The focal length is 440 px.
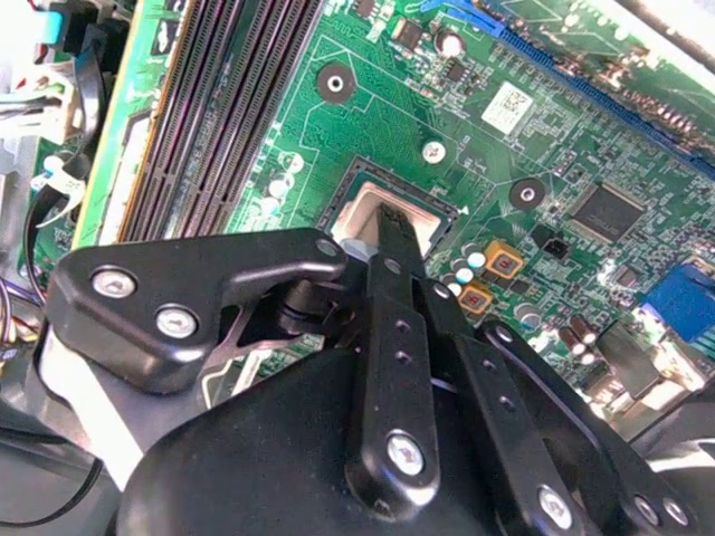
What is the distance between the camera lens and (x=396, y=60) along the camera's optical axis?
134 mm

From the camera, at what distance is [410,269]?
128mm

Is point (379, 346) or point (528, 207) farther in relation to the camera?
point (528, 207)

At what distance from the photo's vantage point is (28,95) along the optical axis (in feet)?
0.375

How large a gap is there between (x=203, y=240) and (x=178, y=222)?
0.246 feet

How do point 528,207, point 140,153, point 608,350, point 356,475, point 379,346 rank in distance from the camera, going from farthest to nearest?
point 608,350 > point 528,207 > point 140,153 > point 379,346 > point 356,475

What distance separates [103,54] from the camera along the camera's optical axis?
4.42 inches

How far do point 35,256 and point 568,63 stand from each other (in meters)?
0.195

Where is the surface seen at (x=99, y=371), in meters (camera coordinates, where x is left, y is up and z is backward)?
(0.040, -0.016, -0.068)

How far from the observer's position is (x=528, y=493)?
0.067 meters

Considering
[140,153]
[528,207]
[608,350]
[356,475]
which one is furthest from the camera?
[608,350]

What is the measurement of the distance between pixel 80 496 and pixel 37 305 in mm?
81

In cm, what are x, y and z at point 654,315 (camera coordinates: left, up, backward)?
(-11.8, -2.0, -17.3)

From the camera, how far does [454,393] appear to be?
3.55 inches

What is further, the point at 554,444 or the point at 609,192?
the point at 609,192

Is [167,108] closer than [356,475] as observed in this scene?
No

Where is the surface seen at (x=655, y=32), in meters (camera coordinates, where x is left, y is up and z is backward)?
(-0.045, 0.035, -0.066)

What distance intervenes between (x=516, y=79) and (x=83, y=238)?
5.43 inches

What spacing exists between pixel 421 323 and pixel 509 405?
0.024 metres

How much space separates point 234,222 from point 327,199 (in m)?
0.036

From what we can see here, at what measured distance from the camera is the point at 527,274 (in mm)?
170

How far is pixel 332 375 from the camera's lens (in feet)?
0.259

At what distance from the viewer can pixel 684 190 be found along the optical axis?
0.497 feet
